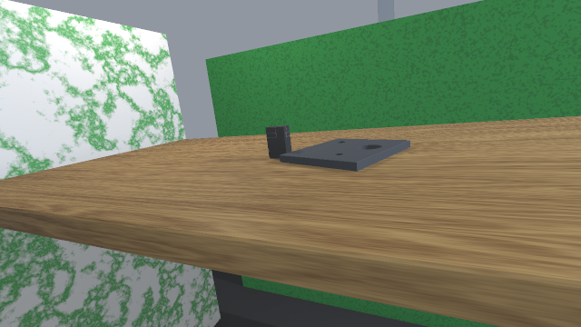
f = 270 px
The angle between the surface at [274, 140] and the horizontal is 90°.
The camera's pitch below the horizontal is 13°.
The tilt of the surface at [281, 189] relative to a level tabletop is 0°.
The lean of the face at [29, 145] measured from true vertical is 0°.
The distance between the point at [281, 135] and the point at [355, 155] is 12.4 centimeters.
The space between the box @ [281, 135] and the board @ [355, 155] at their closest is 0.4 centimeters.
